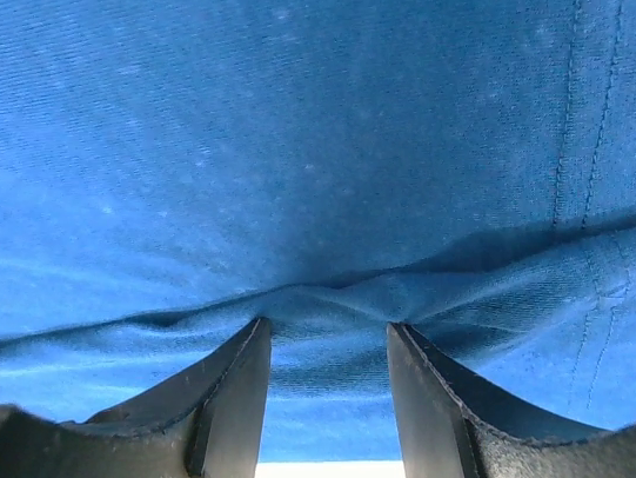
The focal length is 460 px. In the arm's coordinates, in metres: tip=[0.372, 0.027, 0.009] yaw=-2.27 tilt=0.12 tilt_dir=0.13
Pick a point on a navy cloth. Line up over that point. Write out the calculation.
Navy cloth: pixel (186, 160)
Spot straight below the gripper: (328, 326)
Gap right in the image ≈ -0.032 m
Gap up in the image ≈ 0.061 m
Image right, in the arm's axes = (cos(yaw), sin(yaw)) = (cos(-2.27), sin(-2.27)) = (-0.644, -0.765)
Image up, in the arm's axes = (-sin(yaw), cos(yaw)) = (0.765, -0.644)
Move = gap right × image right + gap up × image up = -0.032 × (-0.644, -0.765) + 0.061 × (0.765, -0.644) = (0.067, -0.015) m
New position = tip + move = (0.372, 0.027) + (0.067, -0.015) = (0.439, 0.012) m
Length of the move = √(0.067² + (-0.015)²) = 0.069 m
Lined up already (within 0.02 m)? 0.069 ≥ 0.02, so no
